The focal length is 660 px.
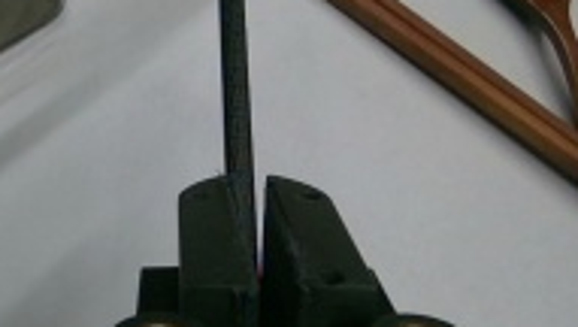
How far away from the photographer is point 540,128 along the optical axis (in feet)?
0.76

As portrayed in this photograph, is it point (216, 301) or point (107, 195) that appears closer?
point (216, 301)

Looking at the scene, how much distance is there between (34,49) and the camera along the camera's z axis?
20.1cm

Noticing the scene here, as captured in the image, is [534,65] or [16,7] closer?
[16,7]

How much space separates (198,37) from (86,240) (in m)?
0.09

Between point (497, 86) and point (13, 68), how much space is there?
0.16 metres

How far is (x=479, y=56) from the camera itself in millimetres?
261

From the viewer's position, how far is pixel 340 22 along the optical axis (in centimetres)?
24.9

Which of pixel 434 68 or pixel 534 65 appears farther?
pixel 534 65

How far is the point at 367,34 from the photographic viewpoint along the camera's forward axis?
249 mm

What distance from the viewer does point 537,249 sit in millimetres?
216

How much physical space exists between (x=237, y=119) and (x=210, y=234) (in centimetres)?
3.3

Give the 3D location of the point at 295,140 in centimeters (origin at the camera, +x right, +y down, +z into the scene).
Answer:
(0.1, -0.7, 21.2)

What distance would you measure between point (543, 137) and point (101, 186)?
14.4 centimetres

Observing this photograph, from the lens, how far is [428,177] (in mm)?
219

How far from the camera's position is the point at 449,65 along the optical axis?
0.24 meters

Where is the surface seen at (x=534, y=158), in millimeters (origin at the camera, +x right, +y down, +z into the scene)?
(82, -1, 238)

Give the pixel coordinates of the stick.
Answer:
[234, 10]
